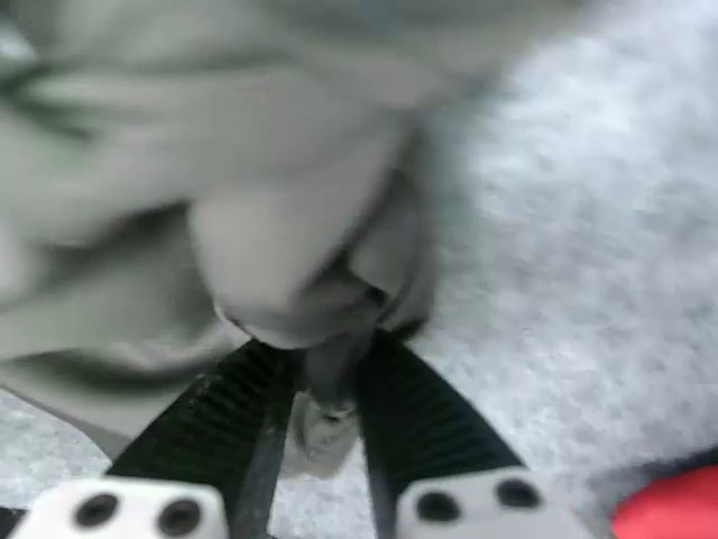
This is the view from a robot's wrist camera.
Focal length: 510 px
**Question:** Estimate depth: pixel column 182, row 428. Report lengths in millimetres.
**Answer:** 92 mm

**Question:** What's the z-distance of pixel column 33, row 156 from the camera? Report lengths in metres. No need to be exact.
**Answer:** 0.10 m

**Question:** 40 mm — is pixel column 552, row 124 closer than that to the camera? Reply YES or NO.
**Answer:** NO

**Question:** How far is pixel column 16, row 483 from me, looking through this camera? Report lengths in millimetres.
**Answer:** 211 mm

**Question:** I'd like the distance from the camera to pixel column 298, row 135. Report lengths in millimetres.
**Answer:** 94 mm

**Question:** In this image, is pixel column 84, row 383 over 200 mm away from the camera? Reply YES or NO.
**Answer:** NO

